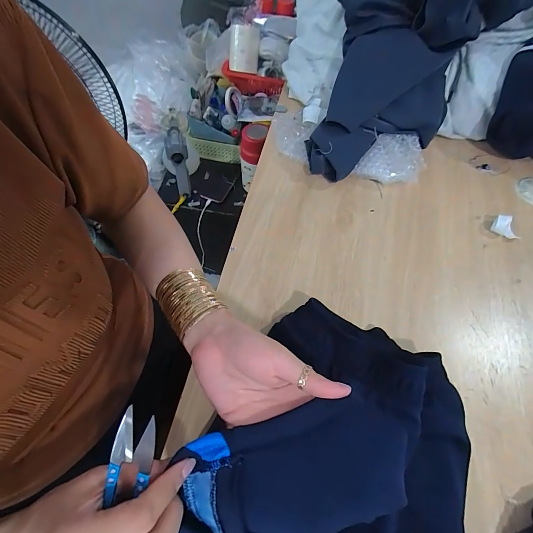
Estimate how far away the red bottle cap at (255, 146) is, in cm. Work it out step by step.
Endpoints: (260, 123), (247, 163)
Actual span ≈ 11.2 cm
Span in pixels = √((260 - 247)² + (163 - 123)²) = 42 px
Focal length ≈ 310 px
Distance from the camera = focal length × actual span / span in pixels = 310 × 11.2 / 42 = 82.7 cm
